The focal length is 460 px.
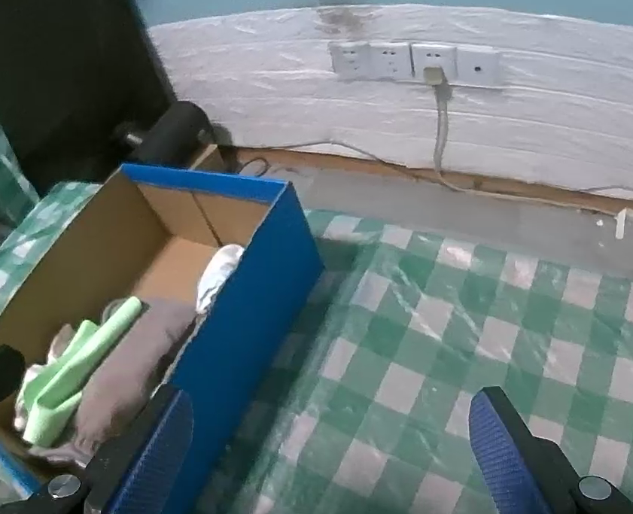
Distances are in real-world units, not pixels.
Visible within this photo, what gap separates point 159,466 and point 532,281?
363 millimetres

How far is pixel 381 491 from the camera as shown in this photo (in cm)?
30.3

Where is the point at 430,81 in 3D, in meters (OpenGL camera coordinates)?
(0.222, 0.347, -0.851)

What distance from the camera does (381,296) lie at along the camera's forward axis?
400 mm

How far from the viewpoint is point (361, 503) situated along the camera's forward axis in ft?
0.983

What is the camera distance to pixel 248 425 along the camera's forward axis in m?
0.364

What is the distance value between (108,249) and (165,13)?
784mm

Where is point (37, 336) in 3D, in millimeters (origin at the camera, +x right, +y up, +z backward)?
(-287, -78, -410)

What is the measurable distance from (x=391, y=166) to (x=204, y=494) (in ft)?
2.926

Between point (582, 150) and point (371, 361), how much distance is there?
28.31 inches

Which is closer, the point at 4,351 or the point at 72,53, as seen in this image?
the point at 4,351

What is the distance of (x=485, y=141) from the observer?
908 mm

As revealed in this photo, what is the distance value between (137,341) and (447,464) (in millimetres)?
289

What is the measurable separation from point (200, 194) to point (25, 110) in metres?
0.676

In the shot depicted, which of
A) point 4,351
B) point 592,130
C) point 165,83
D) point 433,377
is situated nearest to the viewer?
point 4,351

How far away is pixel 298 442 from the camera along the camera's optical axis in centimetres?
32.8

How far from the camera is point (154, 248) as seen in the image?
1.762 feet

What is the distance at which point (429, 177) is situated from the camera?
1.038 m

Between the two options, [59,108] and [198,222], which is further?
[59,108]

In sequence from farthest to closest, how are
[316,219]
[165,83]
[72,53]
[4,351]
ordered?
[165,83] → [72,53] → [316,219] → [4,351]

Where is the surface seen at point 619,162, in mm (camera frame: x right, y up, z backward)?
(605, 197, -777)

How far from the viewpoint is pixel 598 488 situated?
0.230 ft

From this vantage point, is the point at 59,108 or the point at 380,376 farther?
the point at 59,108
